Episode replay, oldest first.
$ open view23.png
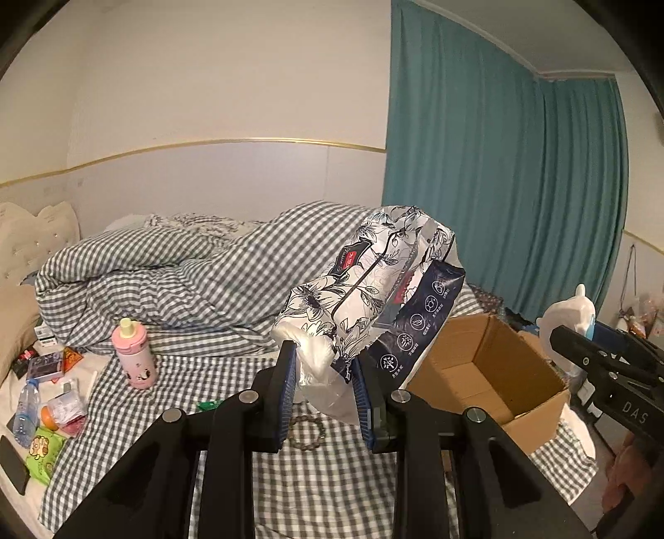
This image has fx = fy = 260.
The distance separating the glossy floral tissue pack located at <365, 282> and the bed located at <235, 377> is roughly 48.2 cm.
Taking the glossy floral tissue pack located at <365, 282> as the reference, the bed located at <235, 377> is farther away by 38.0 cm.
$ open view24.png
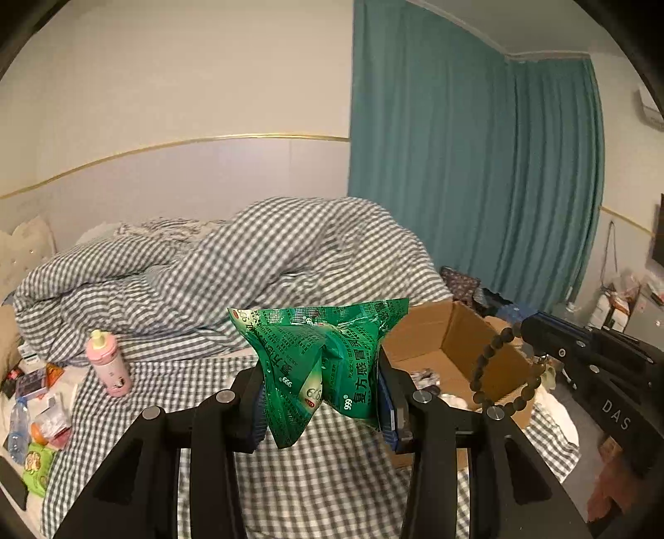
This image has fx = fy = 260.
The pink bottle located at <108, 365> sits 38.1 cm from the camera.
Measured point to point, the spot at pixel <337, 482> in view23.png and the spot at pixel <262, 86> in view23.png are 156.7 cm apart.
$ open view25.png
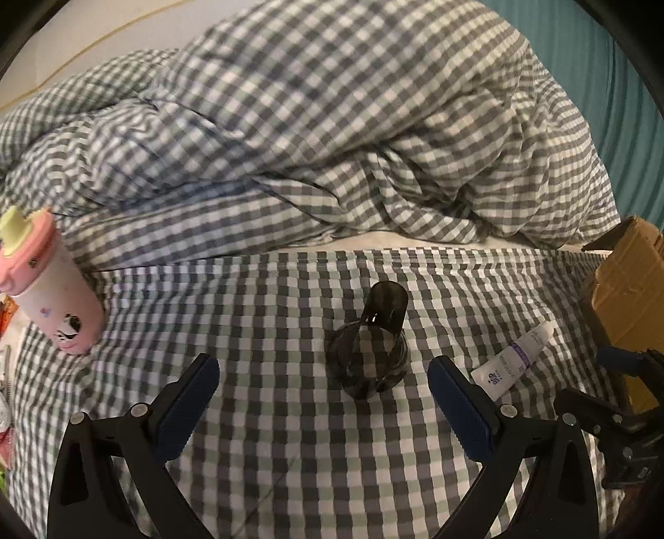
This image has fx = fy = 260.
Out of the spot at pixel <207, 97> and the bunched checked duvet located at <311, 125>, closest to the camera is the spot at pixel <207, 97>.
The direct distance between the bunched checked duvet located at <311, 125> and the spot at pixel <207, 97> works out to 9.0 cm.
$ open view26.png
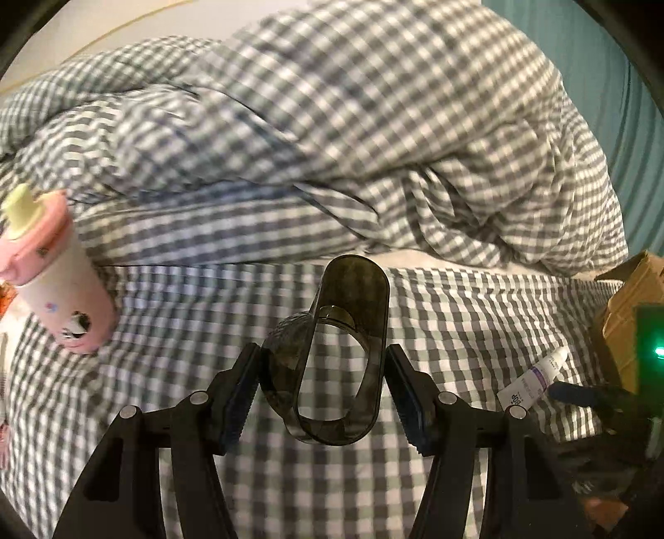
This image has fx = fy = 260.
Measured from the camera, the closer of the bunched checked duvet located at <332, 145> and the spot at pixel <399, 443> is the spot at pixel <399, 443>.
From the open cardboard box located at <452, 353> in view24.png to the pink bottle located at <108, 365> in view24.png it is 79.1 cm.
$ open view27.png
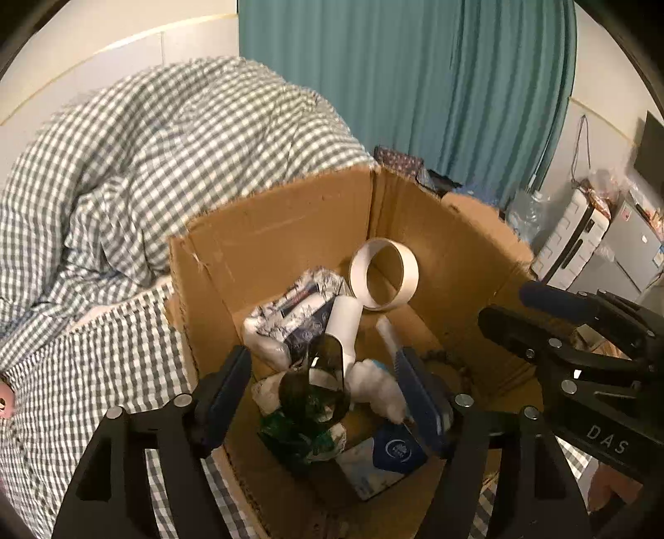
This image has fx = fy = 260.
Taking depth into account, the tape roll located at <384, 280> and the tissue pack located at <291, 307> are 14.4 cm apart.
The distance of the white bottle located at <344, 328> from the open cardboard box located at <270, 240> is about 12.2 cm.
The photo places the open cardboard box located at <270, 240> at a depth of 27.3 cm.
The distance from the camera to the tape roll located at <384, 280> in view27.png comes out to 34.7 cm.
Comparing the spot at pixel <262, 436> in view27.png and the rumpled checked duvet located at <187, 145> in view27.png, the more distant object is the rumpled checked duvet located at <187, 145> in view27.png.
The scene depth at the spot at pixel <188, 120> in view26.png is 14.3 cm.
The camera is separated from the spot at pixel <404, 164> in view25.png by 23.8 cm.
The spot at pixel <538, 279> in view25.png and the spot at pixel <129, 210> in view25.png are 48.1 cm apart.
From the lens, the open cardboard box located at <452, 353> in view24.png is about 55.4 cm away.
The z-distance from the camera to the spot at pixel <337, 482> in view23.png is 31.6 cm.
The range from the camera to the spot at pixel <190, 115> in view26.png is 14.2 cm.
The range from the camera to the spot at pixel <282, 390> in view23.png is 8.3 cm.
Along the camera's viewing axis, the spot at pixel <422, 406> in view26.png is 7.2 cm out.
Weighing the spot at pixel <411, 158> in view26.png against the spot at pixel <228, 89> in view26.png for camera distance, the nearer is the spot at pixel <228, 89> in view26.png.
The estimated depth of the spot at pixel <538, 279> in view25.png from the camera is 23.5 cm.
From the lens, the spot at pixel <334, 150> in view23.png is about 124.2 cm away.
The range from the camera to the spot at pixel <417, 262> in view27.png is 28.1 cm.
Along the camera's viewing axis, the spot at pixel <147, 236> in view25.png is 21.0 cm out.
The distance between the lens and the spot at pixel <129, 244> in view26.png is 19.7 cm.
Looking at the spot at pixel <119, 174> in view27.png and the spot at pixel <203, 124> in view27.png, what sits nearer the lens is the spot at pixel <119, 174> in view27.png.
